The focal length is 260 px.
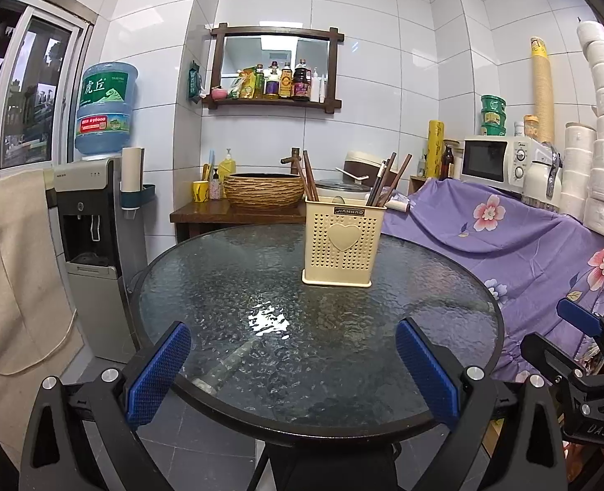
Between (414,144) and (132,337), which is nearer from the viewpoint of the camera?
(132,337)

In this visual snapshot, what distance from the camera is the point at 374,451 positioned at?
0.219m

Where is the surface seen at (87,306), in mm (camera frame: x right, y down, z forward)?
(-948, 270, 805)

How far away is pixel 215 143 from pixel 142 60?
65.9cm

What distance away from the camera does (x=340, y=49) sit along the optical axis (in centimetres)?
118.9

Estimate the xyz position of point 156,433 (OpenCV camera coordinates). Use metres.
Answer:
(-0.550, 0.719, 0.649)

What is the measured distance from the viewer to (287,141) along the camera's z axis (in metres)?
1.360

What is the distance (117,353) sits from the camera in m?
0.894

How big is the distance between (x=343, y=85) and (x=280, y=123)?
451 millimetres

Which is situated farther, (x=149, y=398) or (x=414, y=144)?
(x=414, y=144)

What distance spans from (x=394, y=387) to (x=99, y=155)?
3.725ft

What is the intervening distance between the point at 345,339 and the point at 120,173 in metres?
0.931

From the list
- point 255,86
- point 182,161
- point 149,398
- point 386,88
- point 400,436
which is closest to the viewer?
point 149,398

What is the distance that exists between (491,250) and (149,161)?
4.655ft

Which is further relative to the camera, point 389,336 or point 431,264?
point 431,264

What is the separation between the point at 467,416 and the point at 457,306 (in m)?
0.451

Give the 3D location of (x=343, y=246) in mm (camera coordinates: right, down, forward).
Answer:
(74, 2, 449)

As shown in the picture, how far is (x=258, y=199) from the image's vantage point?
3.383ft

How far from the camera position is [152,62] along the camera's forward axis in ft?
2.546

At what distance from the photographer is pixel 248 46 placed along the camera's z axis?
1136mm

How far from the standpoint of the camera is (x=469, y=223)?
89.4 cm

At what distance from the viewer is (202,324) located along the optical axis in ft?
1.089

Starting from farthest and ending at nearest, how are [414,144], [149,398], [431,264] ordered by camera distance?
[414,144], [431,264], [149,398]
